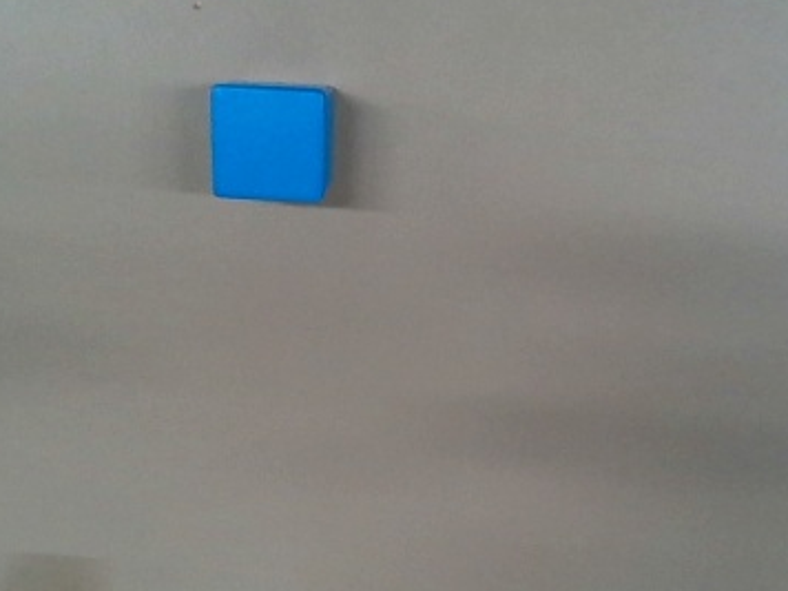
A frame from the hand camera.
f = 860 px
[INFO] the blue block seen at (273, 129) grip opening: 0.052 meters
